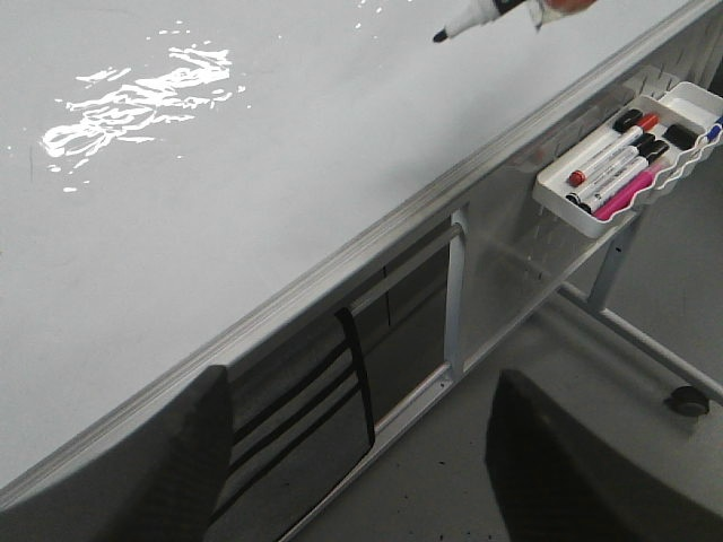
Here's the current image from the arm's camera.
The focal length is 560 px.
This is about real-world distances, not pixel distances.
Distance, the spot at (643, 507) to the spot at (17, 206)?
About 276 millimetres
Who is nearer to the camera, the spot at (414, 525) or the spot at (643, 507)?
The spot at (643, 507)
Tell me how far into the scene the spot at (484, 425) sits, measured from the camera.
About 1112 millimetres
Who's closer to the camera, the spot at (653, 75) or the spot at (17, 206)?
The spot at (17, 206)
How far back from the lens is the spot at (443, 204)?
About 378 millimetres
How far off is the spot at (653, 75) from the spot at (443, 204)?
About 404 millimetres
